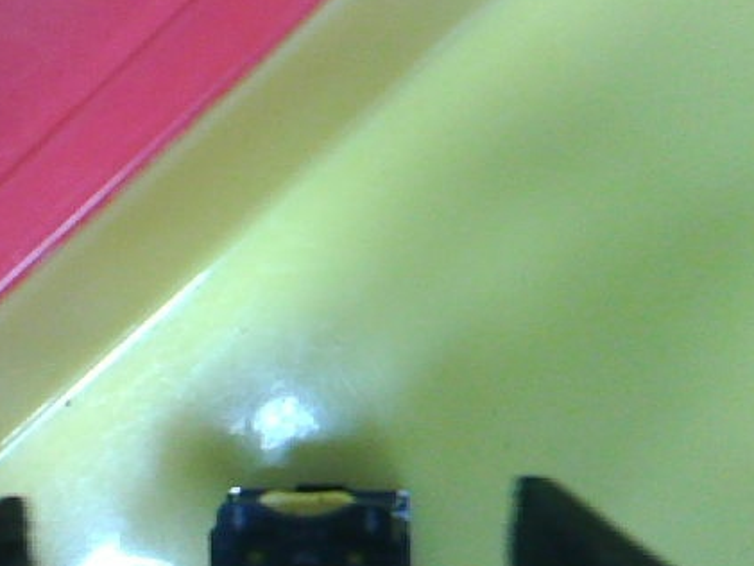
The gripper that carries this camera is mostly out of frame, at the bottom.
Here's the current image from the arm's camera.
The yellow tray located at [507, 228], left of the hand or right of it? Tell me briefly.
It's right for the yellow tray located at [507, 228].
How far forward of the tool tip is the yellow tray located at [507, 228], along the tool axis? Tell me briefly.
The yellow tray located at [507, 228] is 49 millimeters ahead.
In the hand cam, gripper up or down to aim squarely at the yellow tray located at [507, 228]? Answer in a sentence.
Shift up, then it points at the yellow tray located at [507, 228].
